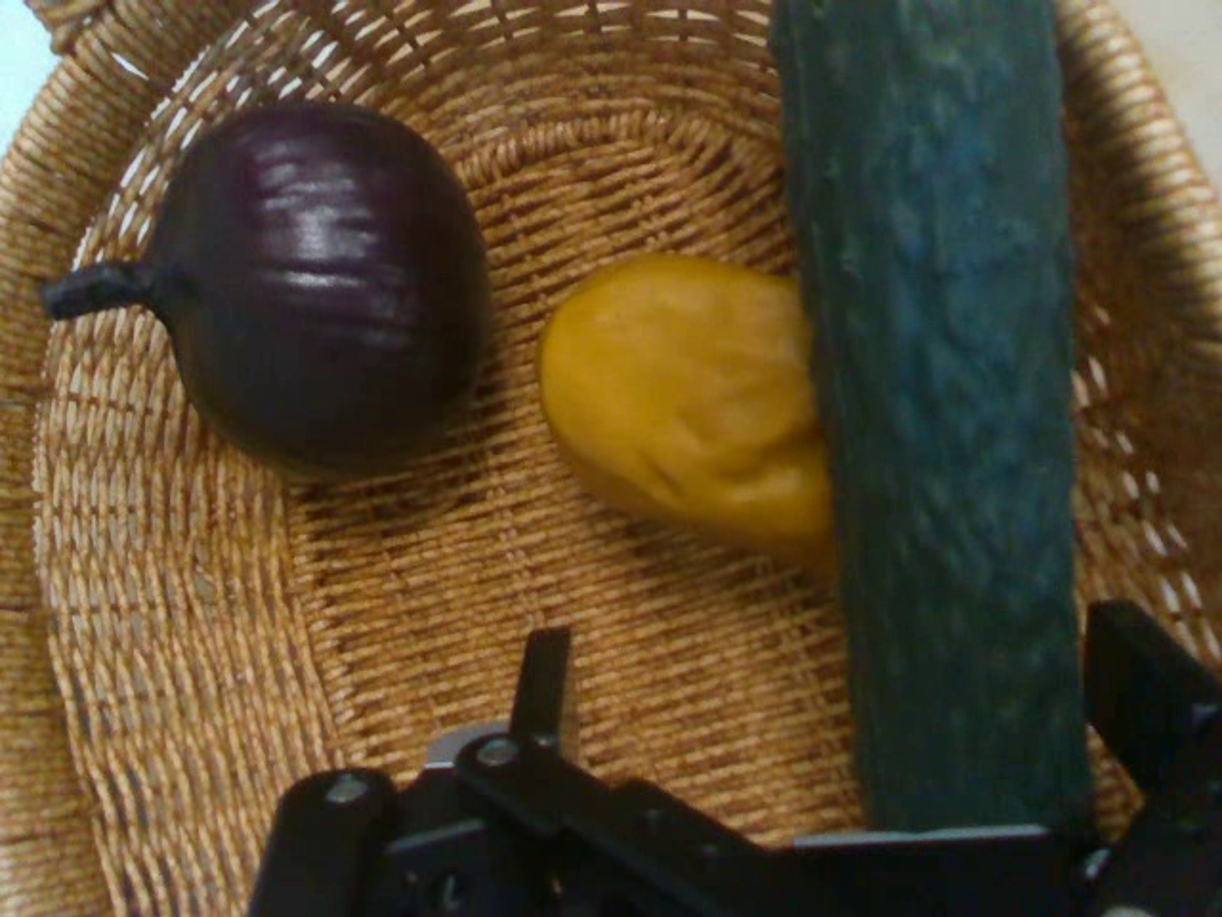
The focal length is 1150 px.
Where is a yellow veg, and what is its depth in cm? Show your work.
Pixel: (678, 411)
Edge pixels: (686, 256), (686, 526)
Apparent size = 526 - 256 = 270 px
True size ≈ 5.1 cm
Distance = focal length * true size / apparent size = 1150 * 5.1 / 270 = 21.7 cm
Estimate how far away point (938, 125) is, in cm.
15.5
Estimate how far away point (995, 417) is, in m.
0.161
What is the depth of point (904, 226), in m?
0.159
